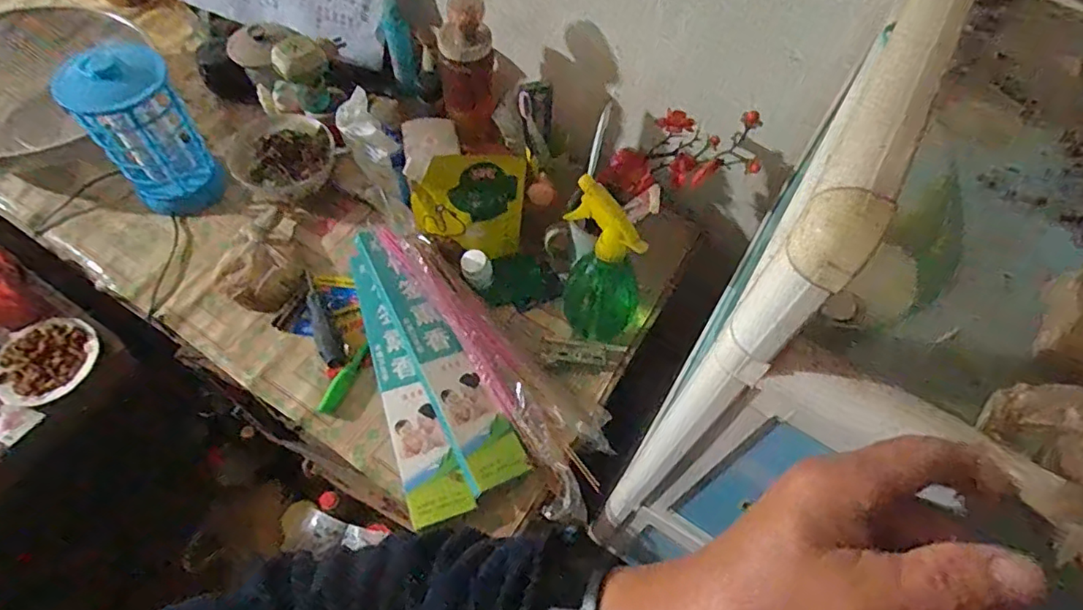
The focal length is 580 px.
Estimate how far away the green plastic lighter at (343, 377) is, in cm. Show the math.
Opposite edges: (367, 343), (322, 413)
True span ≈ 9.3 cm
Span in the image = √((367 - 322)² + (413 - 343)²) = 83 px
Distance = focal length · true span / span in the image = 580 · 9.3 / 83 = 65.0 cm
